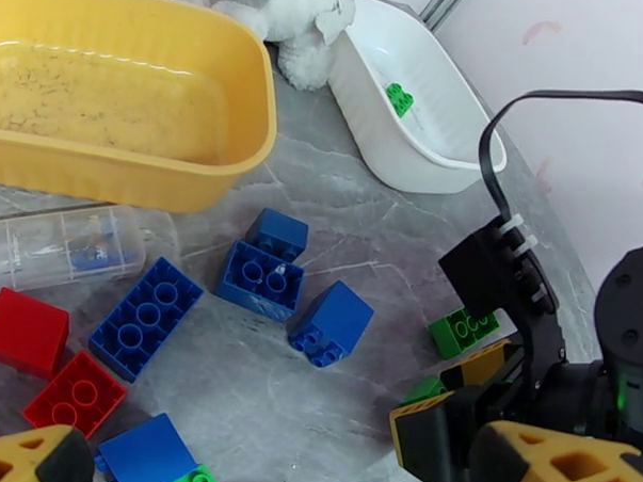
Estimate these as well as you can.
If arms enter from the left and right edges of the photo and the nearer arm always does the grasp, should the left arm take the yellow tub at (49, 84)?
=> Yes
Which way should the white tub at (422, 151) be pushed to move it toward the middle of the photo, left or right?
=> Left
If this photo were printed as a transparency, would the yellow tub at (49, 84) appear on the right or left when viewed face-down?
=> Right
